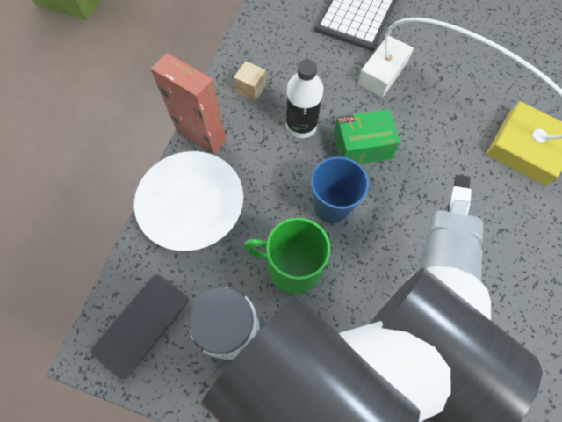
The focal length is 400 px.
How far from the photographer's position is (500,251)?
25.52 inches

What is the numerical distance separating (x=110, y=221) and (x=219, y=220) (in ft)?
3.343

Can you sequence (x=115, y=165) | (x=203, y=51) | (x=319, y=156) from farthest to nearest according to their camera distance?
(x=203, y=51) > (x=115, y=165) > (x=319, y=156)

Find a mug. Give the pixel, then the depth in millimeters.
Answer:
[294, 254], 639 millimeters

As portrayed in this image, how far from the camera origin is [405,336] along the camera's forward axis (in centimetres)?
30.0

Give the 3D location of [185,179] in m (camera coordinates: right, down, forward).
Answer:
(-0.165, -0.054, 0.687)

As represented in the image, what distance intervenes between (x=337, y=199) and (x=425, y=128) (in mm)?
225

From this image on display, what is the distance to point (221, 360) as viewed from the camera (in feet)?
1.908

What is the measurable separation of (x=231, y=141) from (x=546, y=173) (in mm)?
546

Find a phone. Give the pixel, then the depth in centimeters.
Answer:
(140, 326), 59.0 centimeters

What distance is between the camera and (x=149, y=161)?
1609 mm

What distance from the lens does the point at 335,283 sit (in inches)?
24.64

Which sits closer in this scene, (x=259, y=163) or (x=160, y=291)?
(x=160, y=291)

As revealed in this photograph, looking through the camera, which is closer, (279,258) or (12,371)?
(279,258)

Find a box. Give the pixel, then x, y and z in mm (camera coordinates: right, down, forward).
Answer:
(366,136), at (143, -124, 662)

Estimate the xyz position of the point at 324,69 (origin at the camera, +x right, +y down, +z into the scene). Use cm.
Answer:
(8.6, -28.0, 78.5)

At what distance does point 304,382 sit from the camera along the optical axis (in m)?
0.240

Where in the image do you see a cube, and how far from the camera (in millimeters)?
[250, 81], 720 millimeters

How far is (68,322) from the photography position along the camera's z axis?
137.0 cm

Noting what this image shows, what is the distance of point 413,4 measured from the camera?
854 millimetres

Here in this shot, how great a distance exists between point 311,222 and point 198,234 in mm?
203
